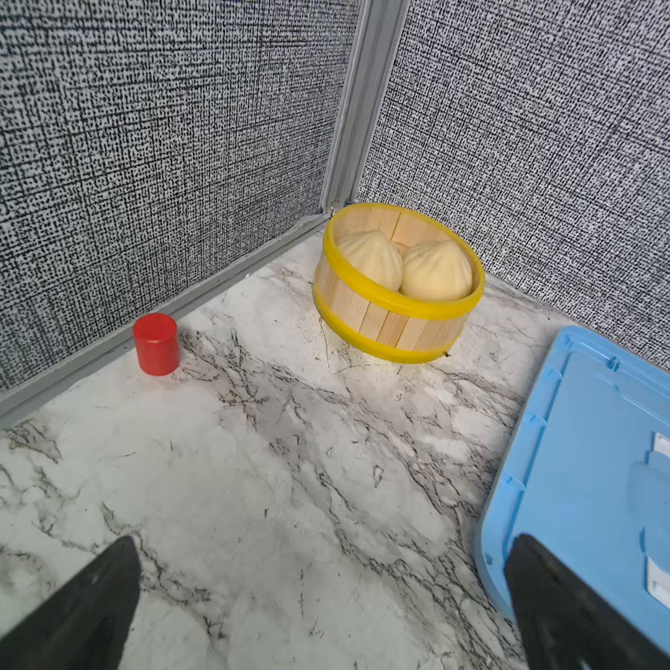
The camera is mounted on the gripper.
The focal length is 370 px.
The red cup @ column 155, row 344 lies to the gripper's left.
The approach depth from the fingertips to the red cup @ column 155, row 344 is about 17.8 cm.
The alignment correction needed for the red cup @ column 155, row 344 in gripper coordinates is 11.6 cm left and 3.3 cm down.
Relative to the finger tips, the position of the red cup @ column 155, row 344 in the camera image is higher.
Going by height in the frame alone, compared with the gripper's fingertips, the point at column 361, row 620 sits lower.
